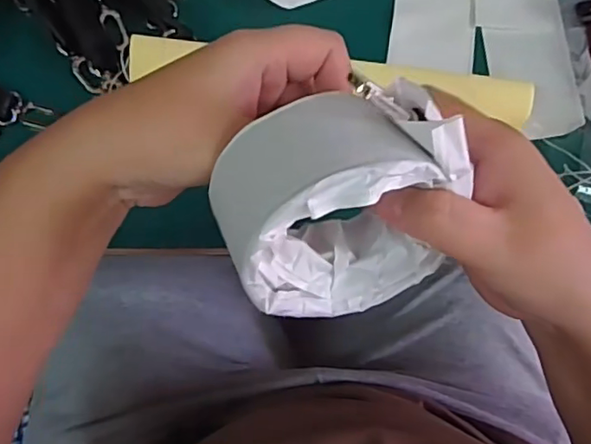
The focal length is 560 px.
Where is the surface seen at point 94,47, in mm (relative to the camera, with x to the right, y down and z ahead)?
(-140, -119, 402)

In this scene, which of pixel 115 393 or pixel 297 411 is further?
pixel 115 393

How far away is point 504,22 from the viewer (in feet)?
1.458

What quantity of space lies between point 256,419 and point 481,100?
27.1cm

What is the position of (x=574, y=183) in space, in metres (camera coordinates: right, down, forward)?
(0.192, -0.024, 0.400)

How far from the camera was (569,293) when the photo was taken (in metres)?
0.226

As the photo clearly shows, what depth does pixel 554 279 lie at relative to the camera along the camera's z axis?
0.738 ft

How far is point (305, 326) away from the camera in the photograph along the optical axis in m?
0.521

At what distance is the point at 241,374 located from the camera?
0.449 meters

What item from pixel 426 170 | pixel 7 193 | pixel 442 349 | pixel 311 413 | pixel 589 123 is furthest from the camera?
pixel 442 349

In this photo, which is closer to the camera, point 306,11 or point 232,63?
point 232,63

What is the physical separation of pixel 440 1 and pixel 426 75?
0.062m

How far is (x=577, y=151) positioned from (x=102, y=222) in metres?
0.336

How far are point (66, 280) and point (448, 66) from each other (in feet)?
1.038

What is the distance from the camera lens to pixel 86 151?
0.733 ft

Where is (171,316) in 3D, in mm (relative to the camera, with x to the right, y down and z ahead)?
(-106, 82, 467)

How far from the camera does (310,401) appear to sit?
0.375 metres

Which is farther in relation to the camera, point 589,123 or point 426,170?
point 589,123

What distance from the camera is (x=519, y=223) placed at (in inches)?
8.82

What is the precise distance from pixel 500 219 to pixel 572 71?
26.6cm

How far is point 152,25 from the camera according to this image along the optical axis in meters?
0.426

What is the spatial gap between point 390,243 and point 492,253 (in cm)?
4.1

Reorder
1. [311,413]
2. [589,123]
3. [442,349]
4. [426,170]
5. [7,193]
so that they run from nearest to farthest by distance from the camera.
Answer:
[426,170] < [7,193] < [311,413] < [589,123] < [442,349]
